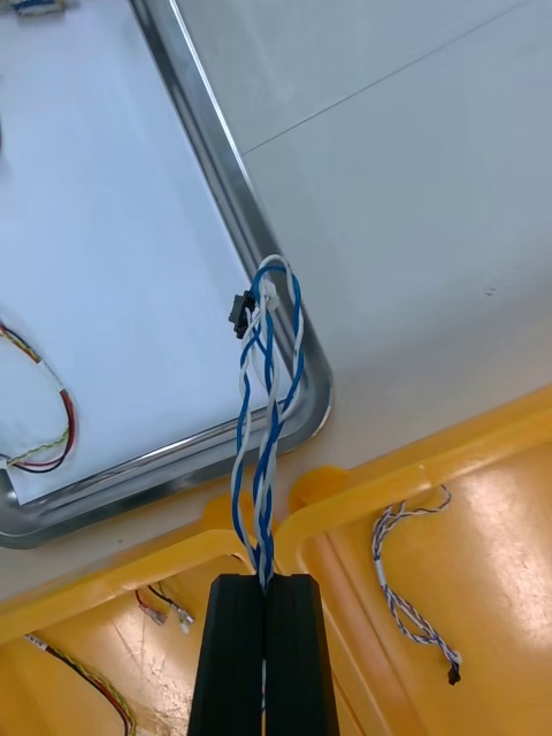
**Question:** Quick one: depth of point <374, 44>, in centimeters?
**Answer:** 25.5

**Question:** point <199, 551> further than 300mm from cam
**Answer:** no

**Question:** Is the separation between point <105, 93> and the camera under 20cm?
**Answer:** no

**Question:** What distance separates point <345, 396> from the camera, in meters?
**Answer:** 0.292

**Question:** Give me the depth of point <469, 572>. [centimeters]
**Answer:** 30.4

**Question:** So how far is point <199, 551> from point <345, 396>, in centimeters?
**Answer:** 12.8

